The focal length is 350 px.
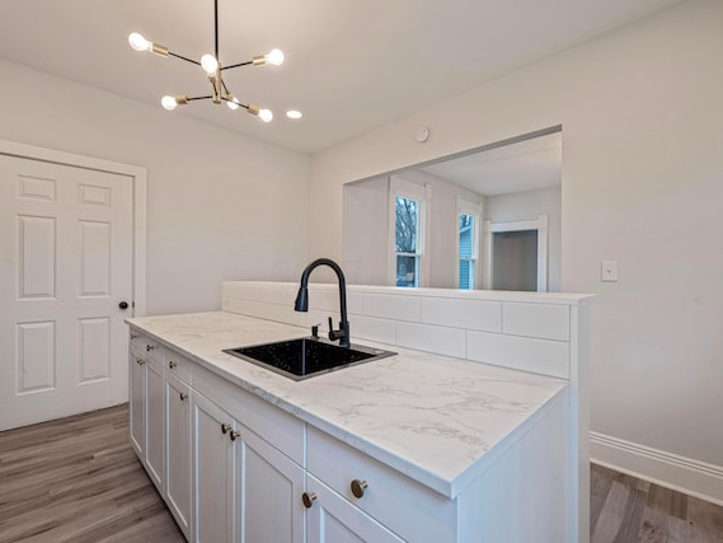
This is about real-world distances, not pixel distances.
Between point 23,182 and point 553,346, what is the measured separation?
138 inches

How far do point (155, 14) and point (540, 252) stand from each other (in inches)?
217

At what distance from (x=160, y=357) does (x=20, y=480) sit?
47.2 inches

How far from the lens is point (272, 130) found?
3.67 m

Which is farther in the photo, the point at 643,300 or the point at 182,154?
the point at 182,154

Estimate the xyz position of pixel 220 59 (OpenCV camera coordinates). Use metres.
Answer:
(-1.00, -1.50, 2.43)

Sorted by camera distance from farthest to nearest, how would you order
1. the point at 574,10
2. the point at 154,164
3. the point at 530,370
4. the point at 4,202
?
the point at 154,164 > the point at 4,202 > the point at 574,10 > the point at 530,370

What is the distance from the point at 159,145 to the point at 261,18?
1.72m

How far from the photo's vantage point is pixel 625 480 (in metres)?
2.05

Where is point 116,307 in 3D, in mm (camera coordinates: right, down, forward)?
(-2104, 306, 2908)

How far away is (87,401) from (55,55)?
2608 mm

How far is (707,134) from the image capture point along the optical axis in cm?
190

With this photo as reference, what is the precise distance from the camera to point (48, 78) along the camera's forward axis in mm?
2587

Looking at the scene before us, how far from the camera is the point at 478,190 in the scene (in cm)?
585

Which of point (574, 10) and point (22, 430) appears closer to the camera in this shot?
point (574, 10)

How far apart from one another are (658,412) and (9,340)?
4297mm

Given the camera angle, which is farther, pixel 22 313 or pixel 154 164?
pixel 154 164

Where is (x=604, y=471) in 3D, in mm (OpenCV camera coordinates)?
(1465, 1207, 2147)

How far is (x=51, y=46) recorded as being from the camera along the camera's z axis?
2.28 m

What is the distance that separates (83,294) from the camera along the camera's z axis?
2.75m

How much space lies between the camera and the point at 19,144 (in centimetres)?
245

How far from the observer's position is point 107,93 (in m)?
2.85

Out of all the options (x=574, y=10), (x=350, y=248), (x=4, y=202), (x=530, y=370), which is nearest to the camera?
(x=530, y=370)
